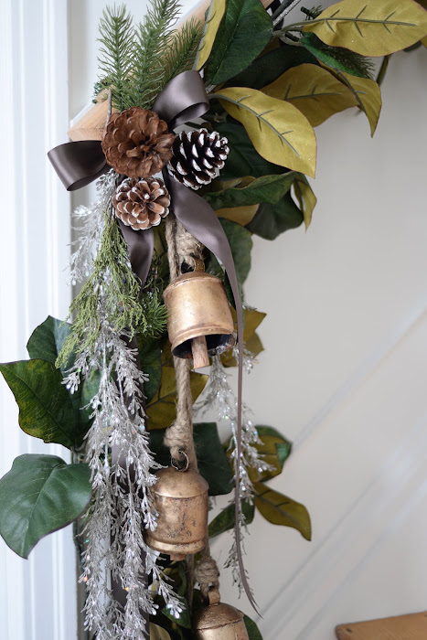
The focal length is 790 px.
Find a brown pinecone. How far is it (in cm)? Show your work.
Position in the image: (137, 143)
Edges: (109, 121), (165, 164)
Apparent span = sqrt((165 - 109)**2 + (164 - 121)**2) = 71 px
Actual span ~ 6.6 cm
Depth = focal length * actual span / apparent span = 790 * 6.6 / 71 = 73.4 cm
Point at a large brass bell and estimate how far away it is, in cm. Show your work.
Position in the image: (198, 316)
Edges: (192, 272), (205, 365)
Apparent span = sqrt((205 - 192)**2 + (365 - 272)**2) = 94 px
Actual span ~ 8.9 cm
Depth = focal length * actual span / apparent span = 790 * 8.9 / 94 = 74.8 cm
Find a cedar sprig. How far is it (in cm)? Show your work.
Position in the image: (114, 298)
Edges: (92, 351), (114, 218)
Apparent span = sqrt((114 - 92)**2 + (351 - 218)**2) = 135 px
Actual span ~ 13.2 cm
Depth = focal length * actual span / apparent span = 790 * 13.2 / 135 = 77.2 cm
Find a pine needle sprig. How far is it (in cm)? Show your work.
Position in the image: (117, 52)
Edges: (114, 6), (119, 110)
Apparent span = sqrt((119 - 114)**2 + (110 - 6)**2) = 104 px
Actual span ~ 10.1 cm
Depth = focal length * actual span / apparent span = 790 * 10.1 / 104 = 76.7 cm
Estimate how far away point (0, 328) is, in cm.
91.9
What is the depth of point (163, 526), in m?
0.759
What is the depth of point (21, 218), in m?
0.904
